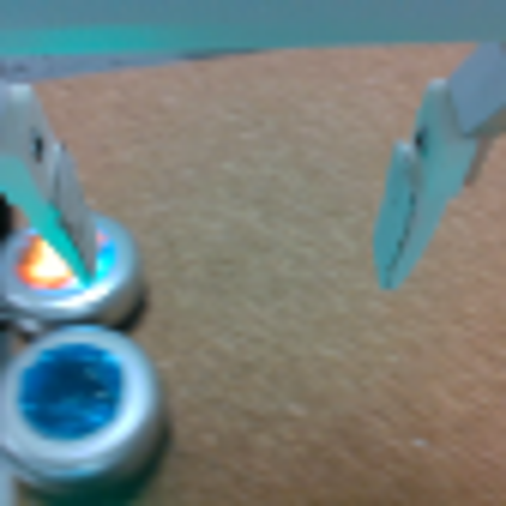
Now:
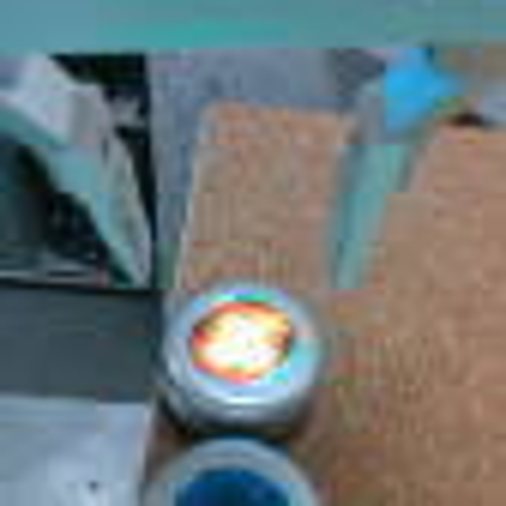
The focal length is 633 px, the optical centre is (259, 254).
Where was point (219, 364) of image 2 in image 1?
[44, 278]
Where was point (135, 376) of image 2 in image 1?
hidden
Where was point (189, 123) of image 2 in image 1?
hidden
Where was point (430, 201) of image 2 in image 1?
[232, 122]
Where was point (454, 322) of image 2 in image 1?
[260, 209]
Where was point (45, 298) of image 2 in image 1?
out of view
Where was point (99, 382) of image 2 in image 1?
hidden
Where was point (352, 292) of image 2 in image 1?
[172, 208]
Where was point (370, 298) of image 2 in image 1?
[188, 209]
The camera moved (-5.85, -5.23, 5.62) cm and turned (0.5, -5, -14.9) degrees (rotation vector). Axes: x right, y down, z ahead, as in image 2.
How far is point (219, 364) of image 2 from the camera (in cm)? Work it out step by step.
Match in image 1: (44, 278)
Lens distortion: small
With the camera's turn undone = (44, 278) rotated by (-0.5, 5, 14.9) degrees = (104, 235)
Parallax in y = 235 - 364 = -129 px
Pixels from centre = 235 - 254 = -19 px
Depth = (focal length * move down - pixels from centre * move ahead) / parallax = (633 * (-5.23) - (-19) * 5.62) / (-129) = (-3310.59 - (-106.78)) / (-129) = -3203.81 / (-129) = 24.8 cm
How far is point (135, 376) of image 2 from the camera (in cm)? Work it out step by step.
Match in image 1: hidden, so can't triangulate
Estimated depth ~ 167.0 cm
